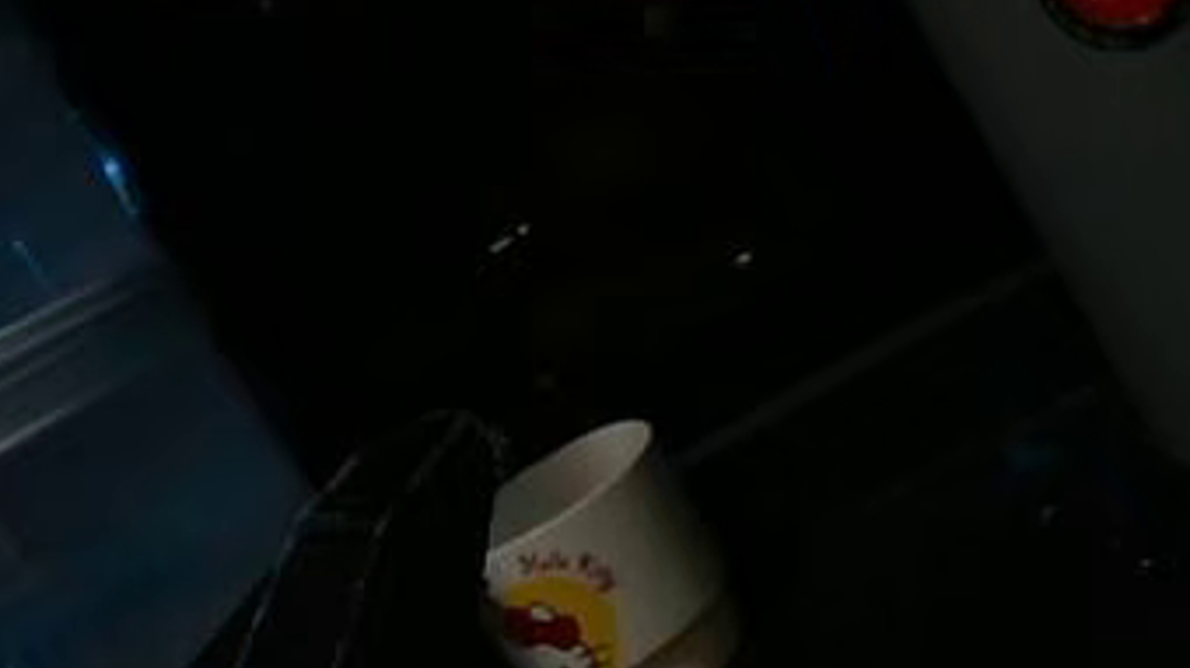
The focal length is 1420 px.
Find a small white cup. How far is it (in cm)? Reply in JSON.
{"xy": [600, 575], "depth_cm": 47.1}
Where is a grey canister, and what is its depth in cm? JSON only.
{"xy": [1174, 64], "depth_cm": 38.7}
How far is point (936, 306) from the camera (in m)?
0.555
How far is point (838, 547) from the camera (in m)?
0.540
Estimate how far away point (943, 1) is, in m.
0.409
